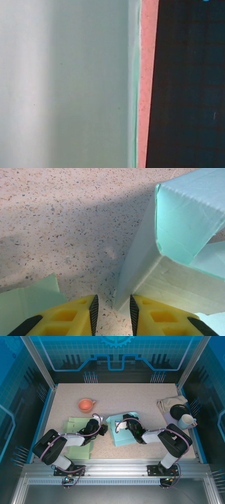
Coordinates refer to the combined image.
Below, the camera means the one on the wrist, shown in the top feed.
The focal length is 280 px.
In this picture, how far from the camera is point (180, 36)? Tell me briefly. Point (180, 36) sits about 50.9 cm away.
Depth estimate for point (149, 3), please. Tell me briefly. Close to 46.5 cm.
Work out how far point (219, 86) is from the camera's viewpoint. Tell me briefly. I'd say 47.8 cm.
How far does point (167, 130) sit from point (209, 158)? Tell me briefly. 9.1 cm
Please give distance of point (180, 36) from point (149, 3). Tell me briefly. Somewhere around 8.9 cm.
